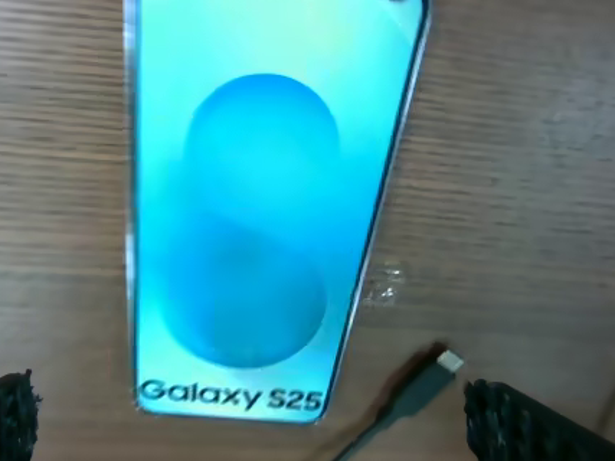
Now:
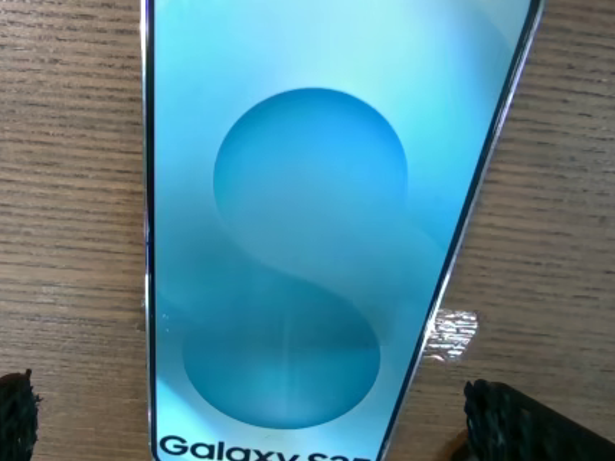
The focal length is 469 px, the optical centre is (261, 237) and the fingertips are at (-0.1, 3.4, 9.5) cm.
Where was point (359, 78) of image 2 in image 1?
[299, 66]
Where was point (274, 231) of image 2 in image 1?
[235, 190]
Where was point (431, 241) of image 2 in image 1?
[361, 202]
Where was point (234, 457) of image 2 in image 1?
[205, 397]
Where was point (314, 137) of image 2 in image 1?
[266, 112]
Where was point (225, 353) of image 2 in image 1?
[197, 297]
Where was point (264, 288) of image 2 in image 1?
[230, 244]
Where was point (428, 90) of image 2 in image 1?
[350, 75]
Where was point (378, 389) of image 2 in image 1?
[324, 329]
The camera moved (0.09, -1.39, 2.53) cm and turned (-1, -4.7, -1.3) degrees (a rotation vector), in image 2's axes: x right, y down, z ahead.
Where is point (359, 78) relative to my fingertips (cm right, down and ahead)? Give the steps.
Same point in image 1: (299, 66)
Lens distortion: small
Without the rotation = (299, 66) rotated by (1, 4.7, 1.3) degrees = (343, 56)
Parallax in y = 56 − 78 = -22 px
Pixels from centre = 56 − 237 = -181 px
Depth = (focal length × move down − pixels from centre × move ahead) / parallax = (469 × (-1.39) − (-181) × 2.53) / (-22) = (-651.91 − (-457.93)) / (-22) = -193.98 / (-22) = 8.8 cm
Right of the camera = (x − centre x) × depth / focal length = (359 − 261) × 8.8 / 469 = 1.8 cm
Down from the camera = (y − centre y) × depth / focal length = (78 − 237) × 8.8 / 469 = -3.0 cm
Offset = (right, down, depth) − fingertips = (1.8, -3.0, 8.8) − (-0.1, 3.4, 9.5) = (1.9, -6.4, -0.7) cm
Between the fingers? no
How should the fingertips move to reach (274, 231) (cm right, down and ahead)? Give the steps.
Same point in image 1: (235, 190)
Lens distortion: small
Without the rotation = (235, 190) rotated by (1, 4.7, 1.3) degrees = (275, 182)
Parallax in y = 182 − 231 = -49 px
Pixels from centre = 182 − 237 = -55 px
Depth = (focal length × move down − pixels from centre × move ahead) / parallax = (469 × (-1.39) − (-55) × 2.53) / (-49) = (-651.91 − (-139.15)) / (-49) = -512.76 / (-49) = 10.5 cm
Right of the camera = (x − centre x) × depth / focal length = (274 − 261) × 10.5 / 469 = 0.3 cm
Down from the camera = (y − centre y) × depth / focal length = (231 − 237) × 10.5 / 469 = -0.1 cm
Offset = (right, down, depth) − fingertips = (0.3, -0.1, 10.5) − (-0.1, 3.4, 9.5) = (0.4, -3.5, 1.0) cm
Between the fingers? no
